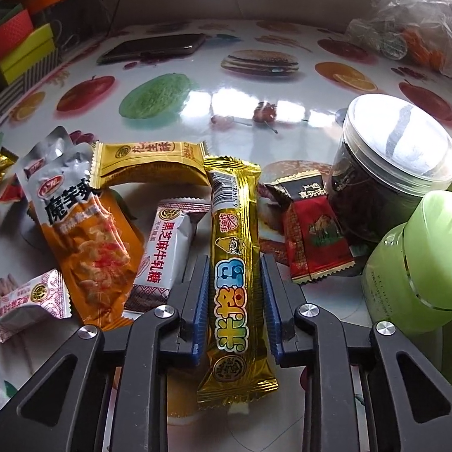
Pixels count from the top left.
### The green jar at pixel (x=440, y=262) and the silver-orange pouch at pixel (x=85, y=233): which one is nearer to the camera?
the green jar

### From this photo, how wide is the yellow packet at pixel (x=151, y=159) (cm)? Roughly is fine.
3 cm

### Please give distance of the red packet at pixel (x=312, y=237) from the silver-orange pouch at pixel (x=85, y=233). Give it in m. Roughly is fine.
0.13 m

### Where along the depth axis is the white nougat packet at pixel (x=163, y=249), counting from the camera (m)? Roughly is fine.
0.12 m

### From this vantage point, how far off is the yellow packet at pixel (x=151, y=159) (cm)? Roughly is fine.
15 cm

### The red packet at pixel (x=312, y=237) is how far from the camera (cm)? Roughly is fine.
13 cm

